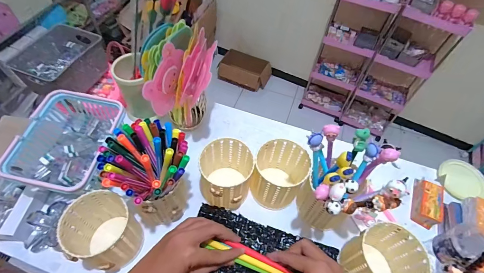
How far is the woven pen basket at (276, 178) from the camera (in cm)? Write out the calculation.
Opposite edges: (279, 138), (279, 209)
Real span ≈ 11.8 cm
Apparent span = 209 - 138 = 71 px
Focal length ≈ 270 px
Depth = focal length · real span / apparent span = 270 · 11.8 / 71 = 44.9 cm
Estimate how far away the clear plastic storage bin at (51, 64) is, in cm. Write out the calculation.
Opposite edges: (6, 62), (107, 62)
Real span ≈ 19.9 cm
Apparent span = 107 - 6 = 101 px
Depth = focal length · real span / apparent span = 270 · 19.9 / 101 = 53.2 cm
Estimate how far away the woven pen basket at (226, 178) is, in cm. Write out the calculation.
Opposite edges: (228, 137), (228, 209)
Real span ≈ 11.8 cm
Apparent span = 209 - 137 = 72 px
Depth = focal length · real span / apparent span = 270 · 11.8 / 72 = 44.2 cm
